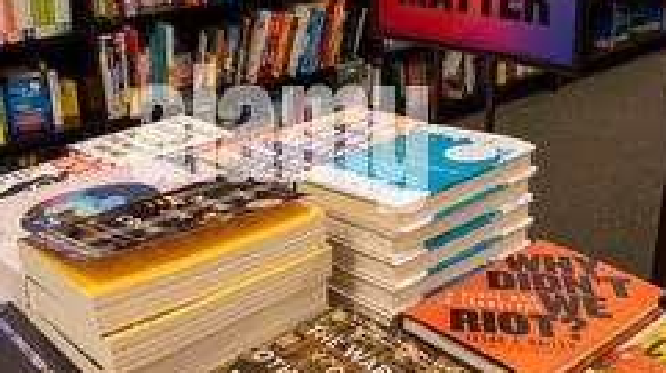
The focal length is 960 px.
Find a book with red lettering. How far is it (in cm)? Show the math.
Position in the image: (534, 319)
Edge pixels: (410, 332), (661, 297)
Size in pixels = √((661 − 410)² + (332 − 297)²) = 253 px
Actual size ≈ 17.0 cm
Distance = focal length × actual size / size in pixels = 960 × 17.0 / 253 = 64.5 cm
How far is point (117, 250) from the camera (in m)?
0.569
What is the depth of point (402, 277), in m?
0.660
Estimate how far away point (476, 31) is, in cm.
84.1
